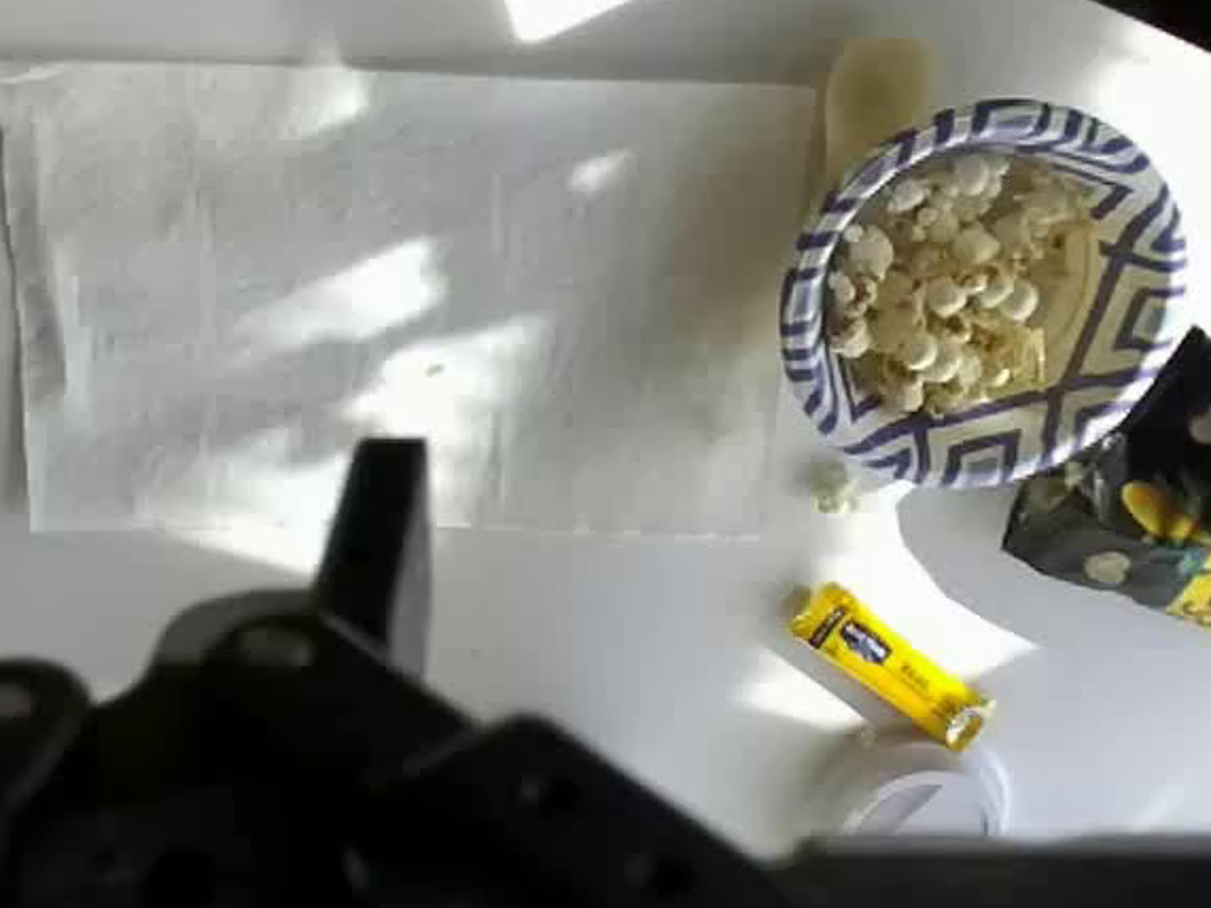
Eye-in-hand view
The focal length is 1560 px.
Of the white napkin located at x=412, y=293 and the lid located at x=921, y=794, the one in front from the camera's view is the white napkin.
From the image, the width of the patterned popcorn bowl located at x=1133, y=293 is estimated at 15.1 centimeters.
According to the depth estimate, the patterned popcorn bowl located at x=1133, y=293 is 57.7 centimeters from the camera.
